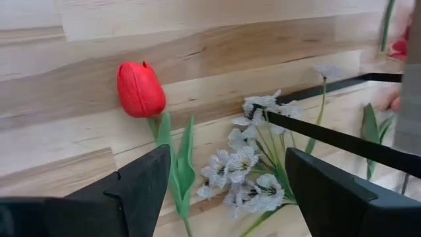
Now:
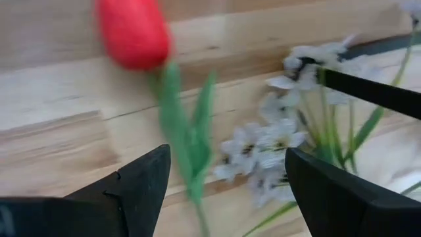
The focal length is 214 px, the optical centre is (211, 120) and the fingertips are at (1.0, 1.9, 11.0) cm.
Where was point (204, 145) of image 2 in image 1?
[189, 170]
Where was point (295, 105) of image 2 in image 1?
[253, 136]
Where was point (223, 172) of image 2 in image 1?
[204, 192]
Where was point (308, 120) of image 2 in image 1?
[263, 146]
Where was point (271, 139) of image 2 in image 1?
[237, 161]
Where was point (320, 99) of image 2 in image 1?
[268, 131]
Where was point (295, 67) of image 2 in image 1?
[250, 110]
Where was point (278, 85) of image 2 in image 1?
[240, 123]
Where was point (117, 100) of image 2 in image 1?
[125, 139]
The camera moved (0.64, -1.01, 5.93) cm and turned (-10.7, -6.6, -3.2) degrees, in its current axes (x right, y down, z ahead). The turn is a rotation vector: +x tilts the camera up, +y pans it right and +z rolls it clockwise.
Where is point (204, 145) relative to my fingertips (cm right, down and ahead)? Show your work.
In image 1: (189, 170)
Lens distortion: small, but there's too little parallax to triangulate reliably
Estimated depth ≈ 15.9 cm
Right of the camera = (x - centre x) × depth / focal length = (204 - 211) × 15.9 / 214 = -0.5 cm
Down from the camera = (y - centre y) × depth / focal length = (145 - 120) × 15.9 / 214 = 1.9 cm
From the fingertips = (right, down, depth) - fingertips = (-0.5, 1.9, 15.9) - (1.0, 1.9, 11.0) = (-1.5, 0.0, 4.9) cm
Between the fingers? no
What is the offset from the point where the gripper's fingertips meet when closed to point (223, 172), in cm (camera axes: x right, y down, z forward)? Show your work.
In image 1: (204, 192)
Lens distortion: small
Corrected for the turn = (204, 192) rotated by (10.7, 6.6, 3.2) degrees = (226, 150)
Parallax in y = 150 - 172 = -22 px
Pixels from centre = 150 - 120 = 30 px
Depth = (focal length × move down - pixels from centre × move ahead) / parallax = (214 × (-1.01) - 30 × 5.93) / (-22) = (-216.14 - 177.9) / (-22) = -394.04 / (-22) = 17.9 cm
Right of the camera = (x - centre x) × depth / focal length = (223 - 211) × 17.9 / 214 = 1.0 cm
Down from the camera = (y - centre y) × depth / focal length = (172 - 120) × 17.9 / 214 = 4.3 cm
From the fingertips = (right, down, depth) - fingertips = (1.0, 4.3, 17.9) - (1.0, 1.9, 11.0) = (0.0, 2.4, 6.9) cm
Between the fingers? no
